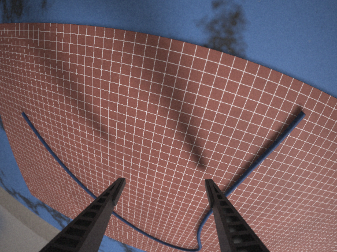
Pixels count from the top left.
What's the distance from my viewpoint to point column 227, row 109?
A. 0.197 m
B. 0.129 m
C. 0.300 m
B
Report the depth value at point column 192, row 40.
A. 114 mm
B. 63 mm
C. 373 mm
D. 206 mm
A
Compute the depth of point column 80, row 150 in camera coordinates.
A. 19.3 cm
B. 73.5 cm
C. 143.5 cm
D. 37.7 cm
A
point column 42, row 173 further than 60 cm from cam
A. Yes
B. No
B
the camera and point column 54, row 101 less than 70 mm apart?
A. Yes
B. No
B
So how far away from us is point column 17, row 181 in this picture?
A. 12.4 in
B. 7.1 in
A
